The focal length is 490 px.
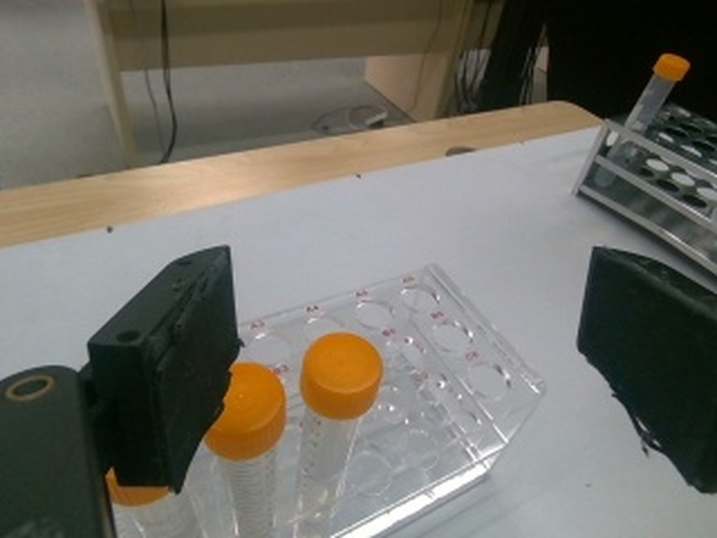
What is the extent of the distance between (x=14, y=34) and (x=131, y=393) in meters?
2.985

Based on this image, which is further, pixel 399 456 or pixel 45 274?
pixel 45 274

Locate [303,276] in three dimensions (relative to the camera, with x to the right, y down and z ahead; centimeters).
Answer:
(-3.6, 0.5, 32.1)

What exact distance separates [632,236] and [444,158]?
17.7cm

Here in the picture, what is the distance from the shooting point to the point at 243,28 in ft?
4.564

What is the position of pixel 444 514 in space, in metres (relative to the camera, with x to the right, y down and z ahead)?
(0.039, 0.111, 0.219)

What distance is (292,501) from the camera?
153mm

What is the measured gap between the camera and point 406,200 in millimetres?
403

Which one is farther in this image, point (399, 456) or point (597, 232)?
point (597, 232)

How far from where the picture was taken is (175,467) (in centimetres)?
6.9

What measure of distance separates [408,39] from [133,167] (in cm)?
100.6

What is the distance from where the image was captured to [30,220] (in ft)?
1.176

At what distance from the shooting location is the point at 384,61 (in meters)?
2.201

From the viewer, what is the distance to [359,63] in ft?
8.428

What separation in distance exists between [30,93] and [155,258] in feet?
6.831

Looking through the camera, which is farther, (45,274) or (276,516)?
(45,274)

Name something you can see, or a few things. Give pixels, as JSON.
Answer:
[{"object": "clear rack", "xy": [411, 370]}]

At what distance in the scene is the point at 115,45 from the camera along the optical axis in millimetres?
1291
